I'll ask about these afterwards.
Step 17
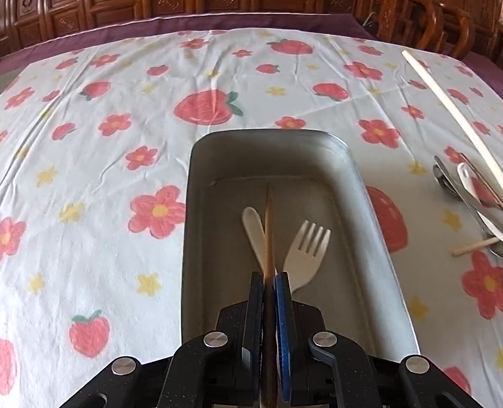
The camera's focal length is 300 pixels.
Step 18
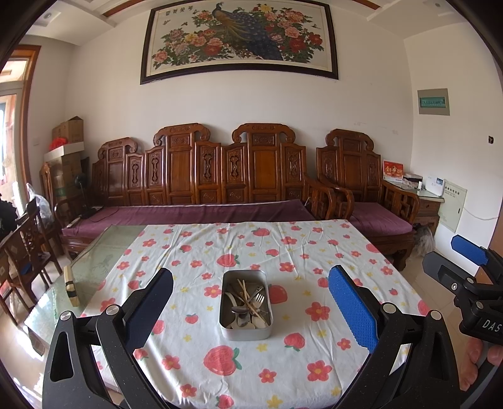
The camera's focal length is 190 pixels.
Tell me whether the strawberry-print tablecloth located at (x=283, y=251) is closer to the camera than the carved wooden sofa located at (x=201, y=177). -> yes
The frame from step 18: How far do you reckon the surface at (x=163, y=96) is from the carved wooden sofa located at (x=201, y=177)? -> approx. 84.8 centimetres
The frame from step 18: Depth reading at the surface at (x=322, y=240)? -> approx. 80.1 centimetres
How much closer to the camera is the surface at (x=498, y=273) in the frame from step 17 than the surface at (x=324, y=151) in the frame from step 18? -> 132.3 centimetres
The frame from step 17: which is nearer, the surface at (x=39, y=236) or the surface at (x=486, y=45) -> the surface at (x=39, y=236)
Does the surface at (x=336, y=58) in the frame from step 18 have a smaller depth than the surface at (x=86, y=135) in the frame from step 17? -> no
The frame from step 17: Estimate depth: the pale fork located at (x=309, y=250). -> approx. 20.9 centimetres
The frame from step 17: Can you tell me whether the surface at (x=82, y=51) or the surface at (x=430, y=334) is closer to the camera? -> the surface at (x=430, y=334)
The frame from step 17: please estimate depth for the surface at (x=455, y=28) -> approx. 66.1 centimetres
